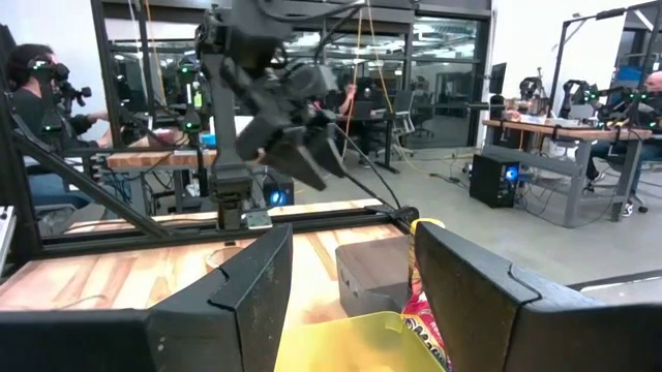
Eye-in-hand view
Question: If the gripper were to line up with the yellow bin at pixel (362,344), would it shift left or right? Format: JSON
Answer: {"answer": "right"}

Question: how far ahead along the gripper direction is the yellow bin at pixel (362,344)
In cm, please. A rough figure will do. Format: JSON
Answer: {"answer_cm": 19}

